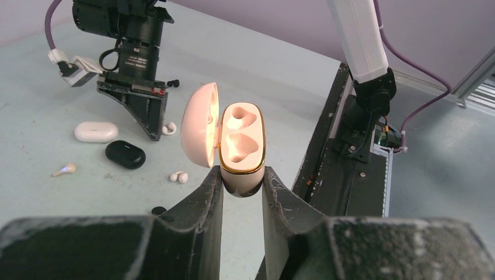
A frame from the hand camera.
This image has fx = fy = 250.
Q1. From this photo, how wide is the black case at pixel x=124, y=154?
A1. 3.7 centimeters

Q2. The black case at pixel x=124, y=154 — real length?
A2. 6.4 centimeters

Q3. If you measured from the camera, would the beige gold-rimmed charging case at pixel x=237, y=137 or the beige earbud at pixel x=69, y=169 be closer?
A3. the beige gold-rimmed charging case

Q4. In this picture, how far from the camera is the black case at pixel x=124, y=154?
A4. 39.2 centimeters

